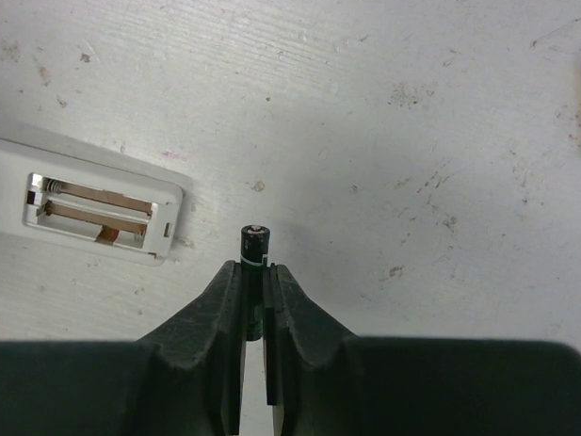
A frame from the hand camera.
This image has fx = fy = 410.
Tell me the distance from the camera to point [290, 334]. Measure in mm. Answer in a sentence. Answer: Seen from the camera, point [290, 334] lies at a depth of 81 mm.
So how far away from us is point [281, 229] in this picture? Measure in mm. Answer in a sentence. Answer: Point [281, 229] lies at roughly 193 mm from the camera.
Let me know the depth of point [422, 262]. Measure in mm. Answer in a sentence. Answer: Point [422, 262] appears at a camera distance of 200 mm.
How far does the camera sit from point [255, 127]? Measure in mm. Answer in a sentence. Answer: Seen from the camera, point [255, 127] lies at a depth of 181 mm.
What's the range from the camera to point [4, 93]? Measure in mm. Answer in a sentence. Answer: Point [4, 93] is at a depth of 173 mm.
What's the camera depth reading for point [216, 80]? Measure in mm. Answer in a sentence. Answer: The camera's distance to point [216, 80] comes out to 175 mm.
